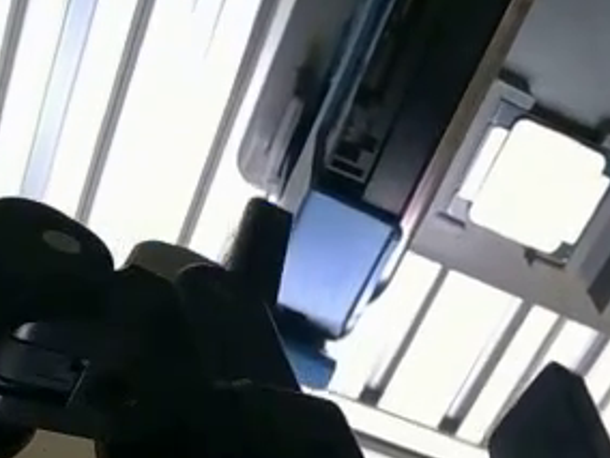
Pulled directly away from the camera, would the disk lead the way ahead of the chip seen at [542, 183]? no
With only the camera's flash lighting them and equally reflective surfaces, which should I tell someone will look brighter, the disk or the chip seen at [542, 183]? the disk
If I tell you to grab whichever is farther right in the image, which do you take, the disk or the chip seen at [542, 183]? the chip
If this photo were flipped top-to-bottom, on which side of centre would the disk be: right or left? right
